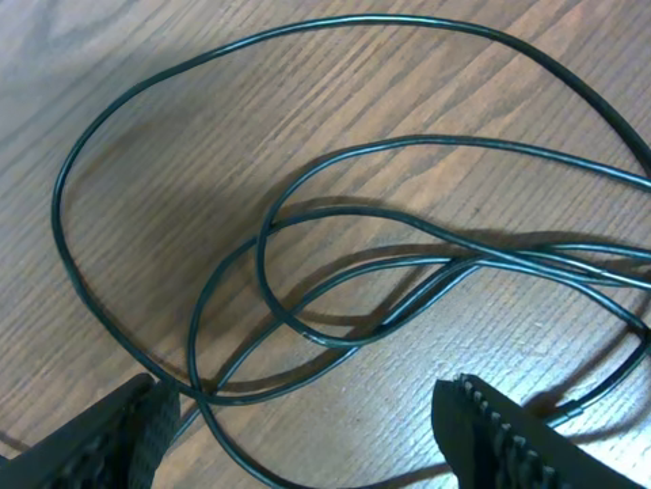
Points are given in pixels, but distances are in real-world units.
The Euclidean distance from the spot at pixel column 114, row 410 to the spot at pixel column 76, row 347 measures 7.3 inches.
Of the two, the spot at pixel column 421, row 45 and the spot at pixel column 114, row 410, the farther is the spot at pixel column 421, row 45.
In this image, the depth of the spot at pixel column 76, row 347 is roughly 9.0 inches.
Relative to the camera, the spot at pixel column 141, row 330 sits at a depth of 9.0 inches.
The spot at pixel column 369, row 238 and the spot at pixel column 610, row 205 are 4.6 inches apart.
The distance separating the spot at pixel column 389, row 454 and the spot at pixel column 141, row 330 is roughly 5.5 inches.
Measured from the camera, the spot at pixel column 389, row 454 is 8.1 inches away.
